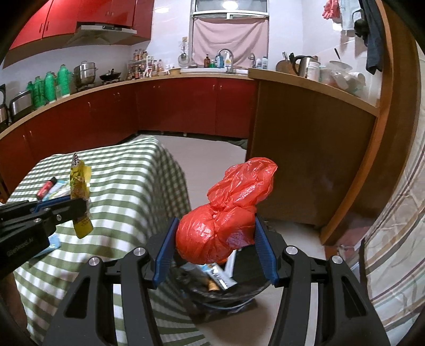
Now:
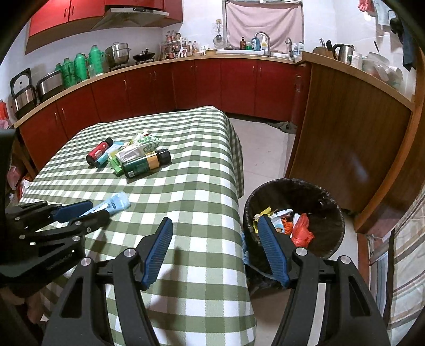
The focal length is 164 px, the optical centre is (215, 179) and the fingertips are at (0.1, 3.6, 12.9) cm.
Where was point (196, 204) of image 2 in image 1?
[99, 248]
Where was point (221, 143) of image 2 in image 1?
[138, 184]
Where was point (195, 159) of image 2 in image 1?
[107, 204]
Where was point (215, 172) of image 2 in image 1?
[120, 217]
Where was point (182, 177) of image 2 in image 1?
[94, 222]
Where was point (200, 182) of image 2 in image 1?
[104, 228]
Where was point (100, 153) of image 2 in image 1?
[46, 192]
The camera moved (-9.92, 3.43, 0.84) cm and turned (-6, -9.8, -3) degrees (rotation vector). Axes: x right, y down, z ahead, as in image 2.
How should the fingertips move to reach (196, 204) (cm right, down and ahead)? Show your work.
In image 1: (99, 248)
Lens distortion: too large to triangulate
Estimated depth ≈ 16.8 cm
Right of the camera = (x − centre x) × depth ÷ focal length = (196 − 215) × 16.8 ÷ 164 = -1.9 cm
Down from the camera = (y − centre y) × depth ÷ focal length = (204 − 179) × 16.8 ÷ 164 = 2.6 cm
From the fingertips = (right, down, depth) − fingertips = (-1.9, 2.6, 16.8) − (0.1, 3.6, 12.9) = (-2.0, -1.0, 3.9) cm
Would the fingertips close on that exact spot? no
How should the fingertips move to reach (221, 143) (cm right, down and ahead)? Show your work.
In image 1: (138, 184)
Lens distortion: too large to triangulate
Estimated depth ≈ 27.5 cm
Right of the camera = (x − centre x) × depth ÷ focal length = (221 − 215) × 27.5 ÷ 164 = 1.0 cm
Down from the camera = (y − centre y) × depth ÷ focal length = (143 − 179) × 27.5 ÷ 164 = -6.0 cm
From the fingertips = (right, down, depth) − fingertips = (1.0, -6.0, 27.5) − (0.1, 3.6, 12.9) = (0.9, -9.6, 14.6) cm
Would the fingertips close on that exact spot? no
